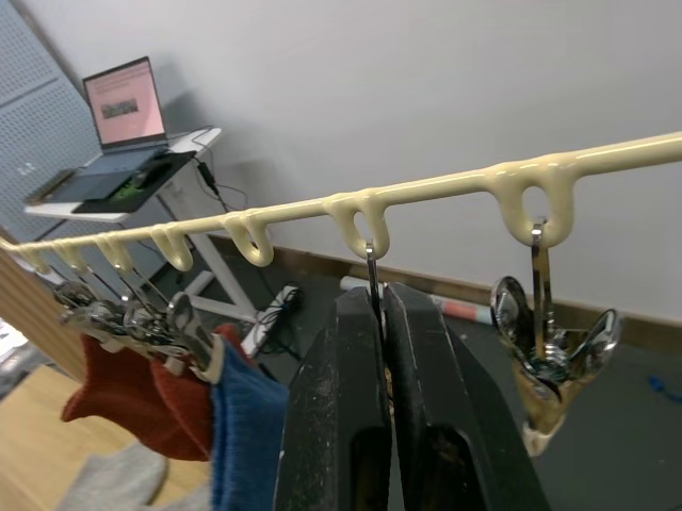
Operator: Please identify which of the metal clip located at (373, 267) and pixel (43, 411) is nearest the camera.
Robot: The metal clip located at (373, 267) is nearer.
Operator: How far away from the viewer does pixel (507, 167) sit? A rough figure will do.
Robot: Looks like 8 centimeters.
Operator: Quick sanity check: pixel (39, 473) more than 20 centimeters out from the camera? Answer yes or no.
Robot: yes
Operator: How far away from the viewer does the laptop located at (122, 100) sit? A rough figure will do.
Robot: Depth: 126 centimeters.
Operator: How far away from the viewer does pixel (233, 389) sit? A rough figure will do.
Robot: The depth is 19 centimeters.
